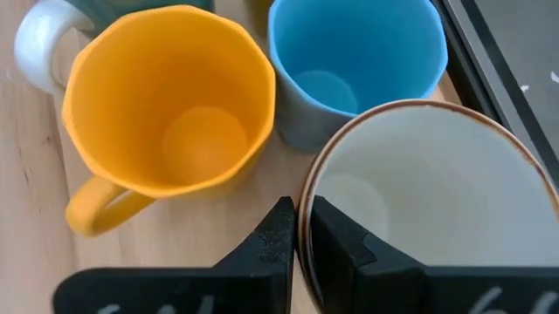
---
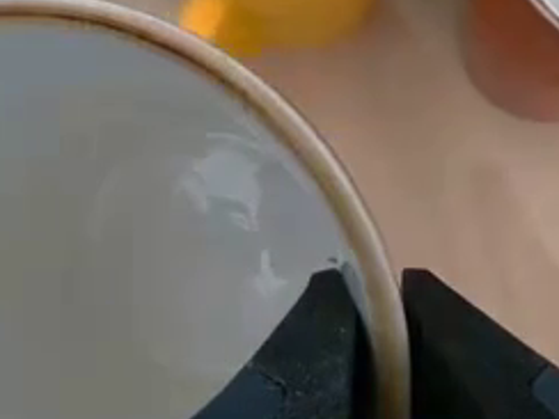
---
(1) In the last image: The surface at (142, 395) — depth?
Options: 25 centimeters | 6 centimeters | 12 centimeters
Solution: 12 centimeters
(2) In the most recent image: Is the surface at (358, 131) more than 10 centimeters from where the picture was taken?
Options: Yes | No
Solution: Yes
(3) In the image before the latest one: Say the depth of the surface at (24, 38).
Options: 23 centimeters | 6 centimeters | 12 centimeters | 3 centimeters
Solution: 12 centimeters
